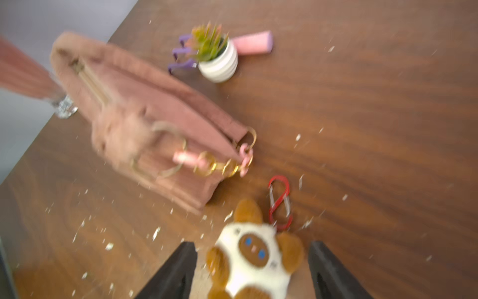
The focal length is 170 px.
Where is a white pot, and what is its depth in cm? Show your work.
Pixel: (218, 70)
Edge pixels: (205, 77), (237, 52)
Apparent size = sqrt((237 - 205)**2 + (77 - 52)**2) = 41 px
Actual size ~ 6.4 cm
Depth = focal length * actual size / apparent size = 170 * 6.4 / 41 = 26.5 cm
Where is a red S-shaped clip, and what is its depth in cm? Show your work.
Pixel: (284, 197)
Edge pixels: (270, 204), (289, 202)
Apparent size = sqrt((289 - 270)**2 + (204 - 202)**2) = 19 px
Actual size ~ 2.2 cm
Depth = focal length * actual size / apparent size = 170 * 2.2 / 19 = 19.7 cm
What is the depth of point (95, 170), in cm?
34.0
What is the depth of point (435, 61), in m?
0.19
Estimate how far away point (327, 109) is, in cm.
21.6
